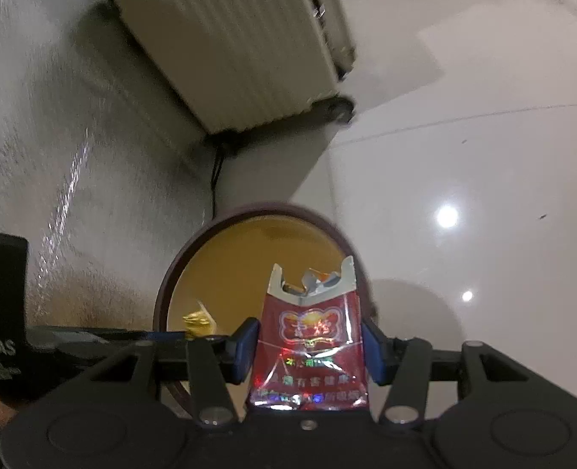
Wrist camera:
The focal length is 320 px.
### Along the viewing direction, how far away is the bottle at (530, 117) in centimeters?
This photo doesn't show any bottle.

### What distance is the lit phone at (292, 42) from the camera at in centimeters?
No lit phone in view, so I can't say.

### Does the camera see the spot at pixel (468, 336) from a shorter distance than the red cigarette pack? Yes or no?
No.

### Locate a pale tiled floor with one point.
(497, 164)

